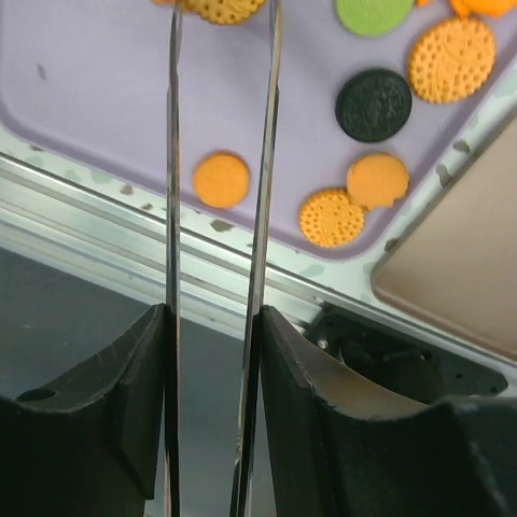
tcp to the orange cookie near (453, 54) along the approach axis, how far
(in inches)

Estimated 6.7 inches.

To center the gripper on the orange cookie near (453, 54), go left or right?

Right for the orange cookie near (453, 54).

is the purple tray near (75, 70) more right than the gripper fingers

No.

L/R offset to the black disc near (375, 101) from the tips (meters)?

That's 0.100 meters to the right.

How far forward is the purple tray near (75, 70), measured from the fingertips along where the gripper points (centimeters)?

Around 20.1 centimeters to go.

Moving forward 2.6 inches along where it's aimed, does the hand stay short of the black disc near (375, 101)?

Yes.

